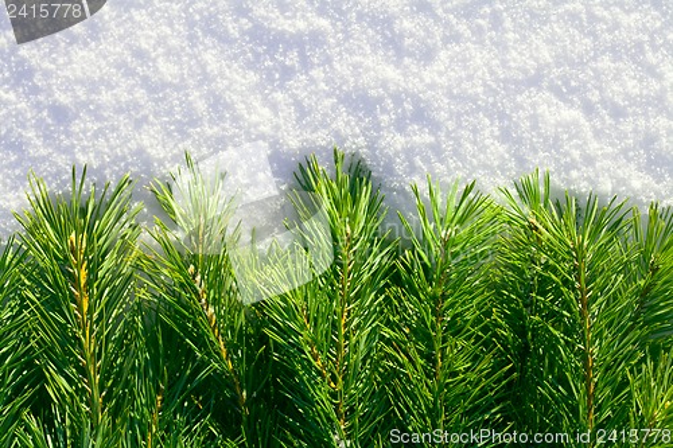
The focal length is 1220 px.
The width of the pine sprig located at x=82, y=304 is 7.8 centimeters.
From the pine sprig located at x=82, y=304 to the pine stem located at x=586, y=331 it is 36.2 centimeters.
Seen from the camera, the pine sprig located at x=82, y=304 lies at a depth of 87.9 centimeters.
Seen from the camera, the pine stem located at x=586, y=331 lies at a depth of 87.5 centimeters.
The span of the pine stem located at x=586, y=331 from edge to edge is 0.5 centimeters.
